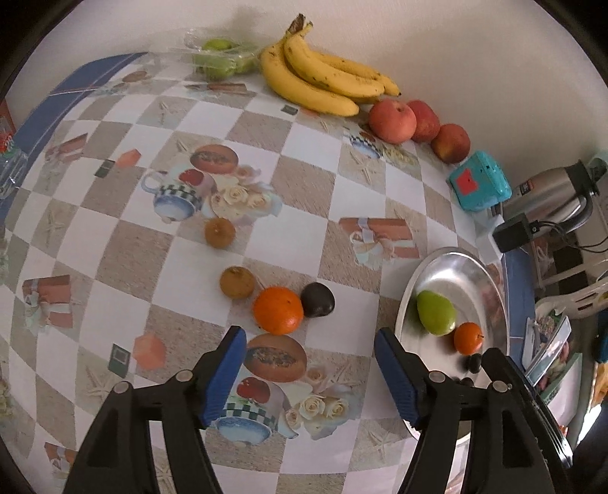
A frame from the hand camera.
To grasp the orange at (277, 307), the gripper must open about 3.6 cm.
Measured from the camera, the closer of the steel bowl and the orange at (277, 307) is the orange.
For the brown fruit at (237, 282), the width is 2.7 cm.
